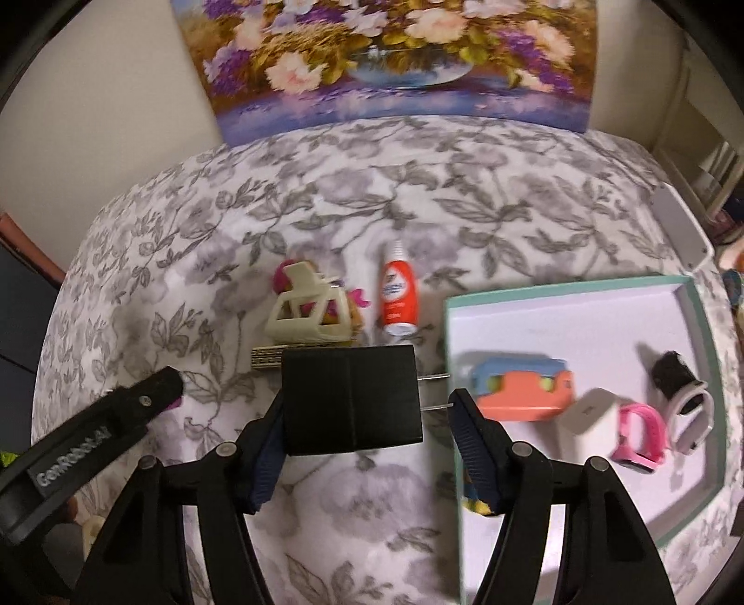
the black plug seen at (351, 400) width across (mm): 49
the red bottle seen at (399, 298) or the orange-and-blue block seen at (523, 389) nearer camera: orange-and-blue block
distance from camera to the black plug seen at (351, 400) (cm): 10
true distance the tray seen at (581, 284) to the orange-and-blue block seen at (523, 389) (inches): 4
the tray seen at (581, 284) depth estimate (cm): 17
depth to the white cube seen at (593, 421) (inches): 5
